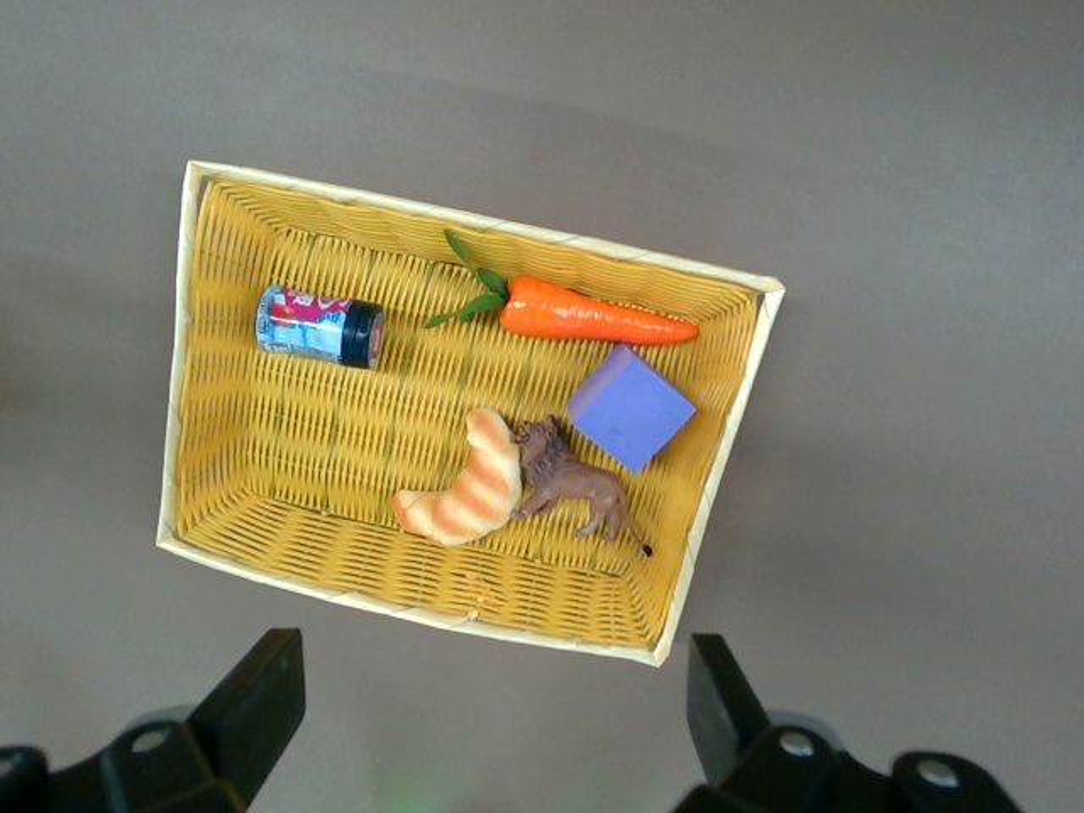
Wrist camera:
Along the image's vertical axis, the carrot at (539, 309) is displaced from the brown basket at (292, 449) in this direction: up.
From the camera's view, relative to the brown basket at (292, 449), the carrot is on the right.
